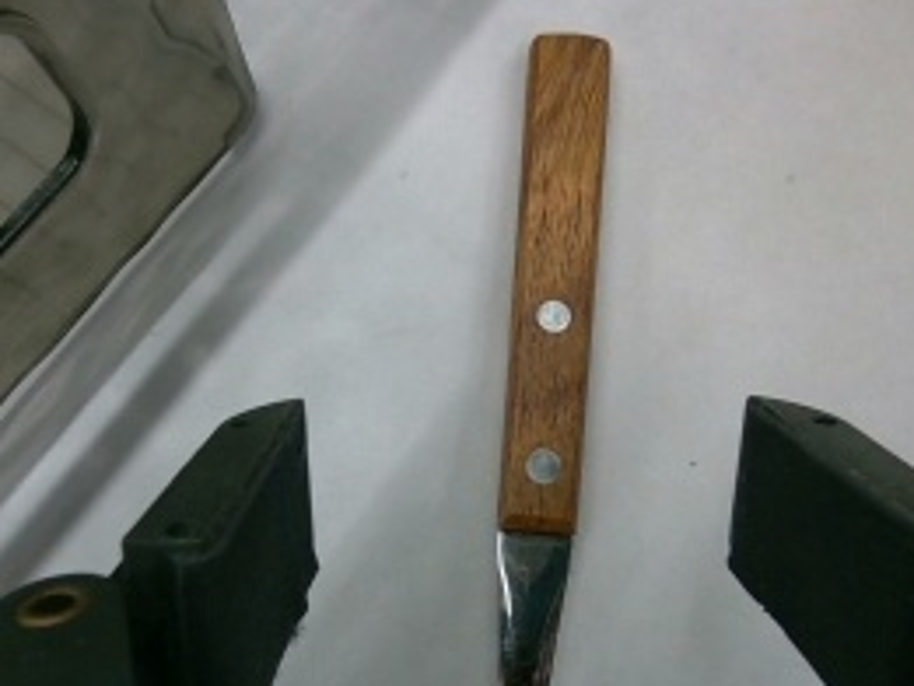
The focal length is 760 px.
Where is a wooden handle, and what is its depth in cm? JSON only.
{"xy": [551, 260], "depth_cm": 13.7}
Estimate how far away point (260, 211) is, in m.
0.15
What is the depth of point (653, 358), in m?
0.14
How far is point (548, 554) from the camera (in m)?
0.13
